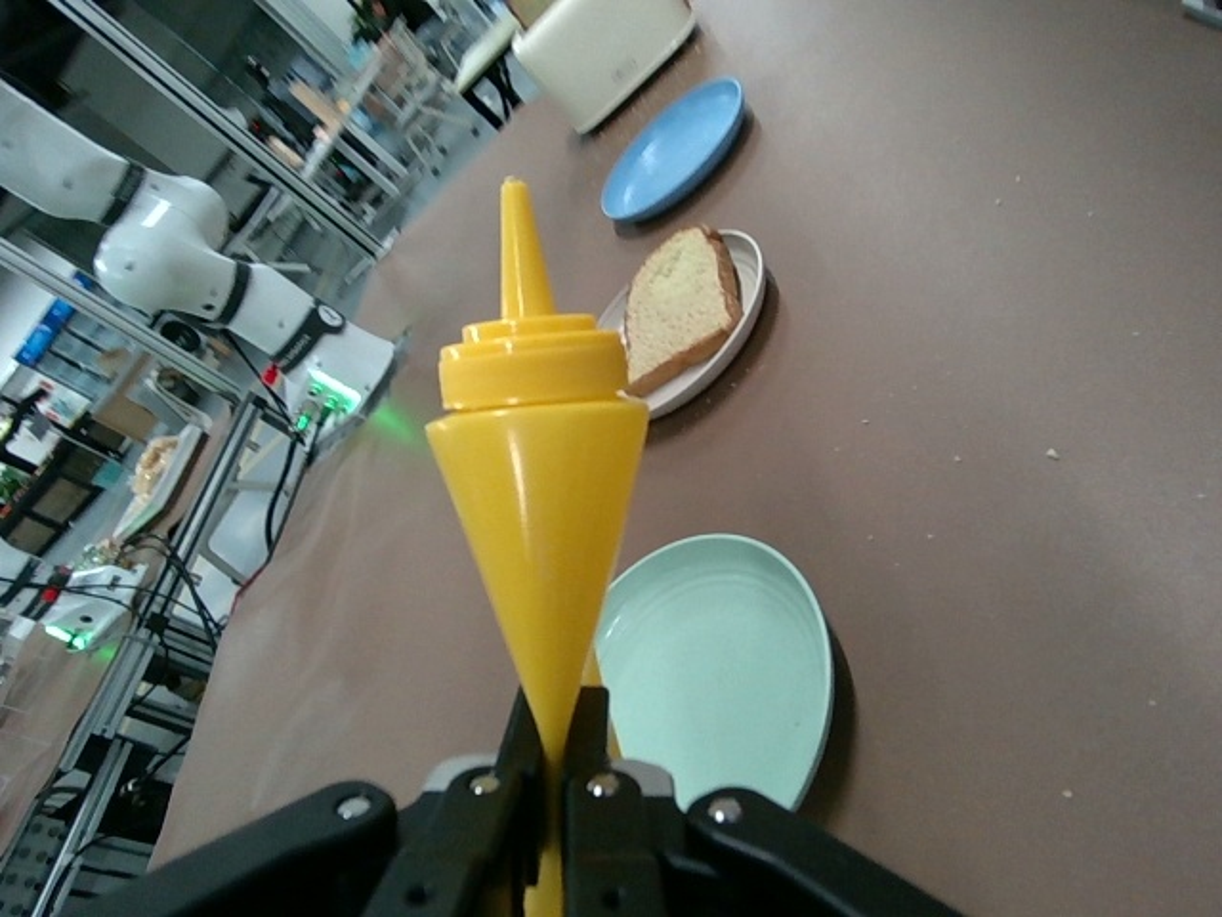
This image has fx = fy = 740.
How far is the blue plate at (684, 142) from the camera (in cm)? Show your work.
Actual span ≈ 19.2 cm
Edges: (611, 217), (742, 86)
Apparent span = √((742 − 611)² + (217 − 86)²) = 185 px
Depth = focal length × actual span ÷ apparent span = 740 × 19.2 ÷ 185 = 76.8 cm
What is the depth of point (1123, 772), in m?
0.268
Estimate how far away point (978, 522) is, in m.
0.360
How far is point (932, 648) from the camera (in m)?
0.342
